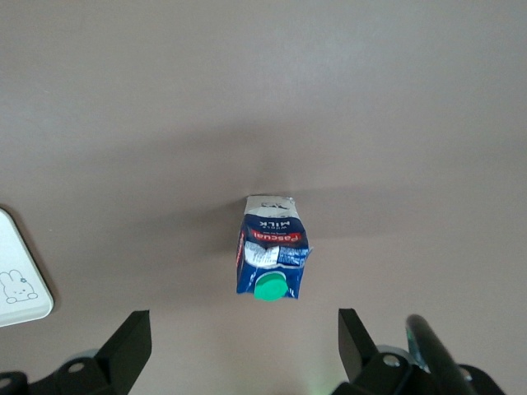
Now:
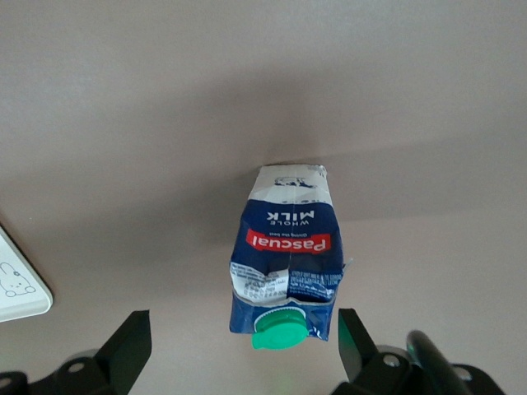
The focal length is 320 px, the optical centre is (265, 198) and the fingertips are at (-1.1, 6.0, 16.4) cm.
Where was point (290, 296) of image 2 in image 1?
[278, 263]
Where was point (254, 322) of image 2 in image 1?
[256, 282]
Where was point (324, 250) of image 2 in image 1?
[297, 240]
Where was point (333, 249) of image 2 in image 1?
[302, 239]
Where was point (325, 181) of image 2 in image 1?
[294, 207]
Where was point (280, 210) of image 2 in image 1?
[267, 220]
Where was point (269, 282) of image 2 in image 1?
[268, 253]
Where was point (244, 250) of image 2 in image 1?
[251, 238]
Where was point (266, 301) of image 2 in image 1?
[265, 265]
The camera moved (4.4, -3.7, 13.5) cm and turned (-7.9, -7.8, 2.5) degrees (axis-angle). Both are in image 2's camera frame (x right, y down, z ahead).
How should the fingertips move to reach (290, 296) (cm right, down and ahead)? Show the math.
Match in image 1: (278, 263)
Lens distortion: small
Without the rotation = (278, 263) rotated by (7.9, 7.8, -2.5) degrees = (323, 217)
Parallax in y = 217 − 296 = -79 px
Pixels from centre = 217 − 198 = 19 px
Depth = (focal length × move down − pixels from centre × move ahead) ÷ parallax = (320 × (-3.7) − 19 × 13.5) ÷ (-79) = (-1184 − 256.5) ÷ (-79) = -1440.5 ÷ (-79) = 18.2 cm
Right of the camera = (x − centre x) × depth ÷ focal length = (290 − 265) × 18.2 ÷ 320 = 1.4 cm
Down from the camera = (y − centre y) × depth ÷ focal length = (296 − 198) × 18.2 ÷ 320 = 5.6 cm
From the fingertips = (right, down, depth) − fingertips = (1.4, 5.6, 18.2) − (-1.1, 6.0, 16.4) = (2.5, -0.4, 1.8) cm
Between the fingers? no
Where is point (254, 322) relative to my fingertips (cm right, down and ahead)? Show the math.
Match in image 1: (256, 282)
Lens distortion: small
Without the rotation = (256, 282) rotated by (7.9, 7.8, -2.5) degrees = (302, 236)
Parallax in y = 236 − 322 = -86 px
Pixels from centre = 236 − 198 = 38 px
Depth = (focal length × move down − pixels from centre × move ahead) ÷ parallax = (320 × (-3.7) − 38 × 13.5) ÷ (-86) = (-1184 − 513) ÷ (-86) = -1697 ÷ (-86) = 19.7 cm
Right of the camera = (x − centre x) × depth ÷ focal length = (254 − 265) × 19.7 ÷ 320 = -0.7 cm
Down from the camera = (y − centre y) × depth ÷ focal length = (322 − 198) × 19.7 ÷ 320 = 7.6 cm
From the fingertips = (right, down, depth) − fingertips = (-0.7, 7.6, 19.7) − (-1.1, 6.0, 16.4) = (0.4, 1.6, 3.3) cm
Between the fingers? no
